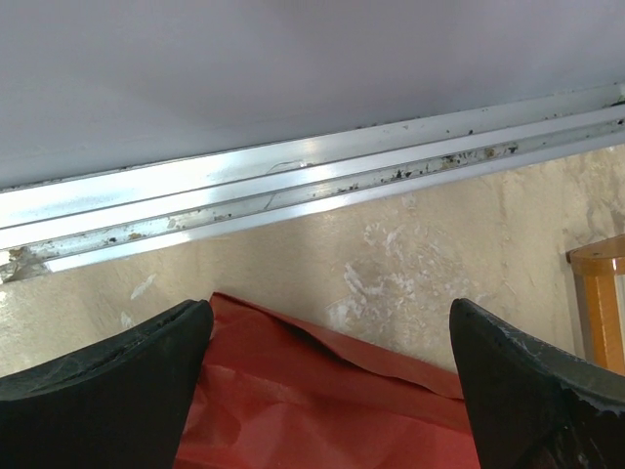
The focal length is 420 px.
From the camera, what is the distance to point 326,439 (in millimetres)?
191

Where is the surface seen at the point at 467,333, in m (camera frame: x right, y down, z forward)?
(0.047, 0.030, 0.125)

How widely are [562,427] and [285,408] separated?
13.6cm

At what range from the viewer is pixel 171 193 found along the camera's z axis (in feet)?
0.777

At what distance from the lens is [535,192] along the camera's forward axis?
10.15 inches

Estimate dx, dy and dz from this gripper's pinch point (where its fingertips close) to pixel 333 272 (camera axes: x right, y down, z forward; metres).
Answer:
(0.006, -0.005, 0.081)

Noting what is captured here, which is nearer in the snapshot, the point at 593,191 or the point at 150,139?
the point at 150,139

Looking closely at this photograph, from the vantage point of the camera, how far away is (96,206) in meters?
0.241

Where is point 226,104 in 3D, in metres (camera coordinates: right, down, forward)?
(-0.040, -0.061, 0.202)

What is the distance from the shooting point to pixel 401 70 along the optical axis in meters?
0.207

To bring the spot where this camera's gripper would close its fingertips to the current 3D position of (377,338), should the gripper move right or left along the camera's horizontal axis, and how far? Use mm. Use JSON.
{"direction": "right", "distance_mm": 31}

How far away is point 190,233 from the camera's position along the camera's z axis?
22.8 centimetres

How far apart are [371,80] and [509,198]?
0.116 m

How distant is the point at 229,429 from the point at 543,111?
0.989 feet

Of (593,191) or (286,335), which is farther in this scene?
(593,191)

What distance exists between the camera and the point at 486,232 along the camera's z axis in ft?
0.820

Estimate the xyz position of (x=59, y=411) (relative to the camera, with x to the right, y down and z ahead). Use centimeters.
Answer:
(-4.3, 3.0, 7.4)

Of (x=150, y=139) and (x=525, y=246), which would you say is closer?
(x=150, y=139)

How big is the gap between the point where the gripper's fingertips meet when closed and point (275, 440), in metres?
0.081

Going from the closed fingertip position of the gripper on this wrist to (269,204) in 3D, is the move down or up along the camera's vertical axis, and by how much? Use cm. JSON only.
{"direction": "up", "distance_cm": 4.3}

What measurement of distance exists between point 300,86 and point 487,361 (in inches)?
5.92

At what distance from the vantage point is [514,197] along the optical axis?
0.834ft

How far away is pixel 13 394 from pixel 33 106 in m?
0.136

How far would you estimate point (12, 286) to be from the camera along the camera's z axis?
0.196 meters

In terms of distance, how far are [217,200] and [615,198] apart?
0.265 m

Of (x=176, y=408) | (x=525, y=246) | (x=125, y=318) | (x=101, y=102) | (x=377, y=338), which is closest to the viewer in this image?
(x=176, y=408)

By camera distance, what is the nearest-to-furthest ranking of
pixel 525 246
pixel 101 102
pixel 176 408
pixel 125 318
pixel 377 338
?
pixel 176 408, pixel 101 102, pixel 125 318, pixel 377 338, pixel 525 246
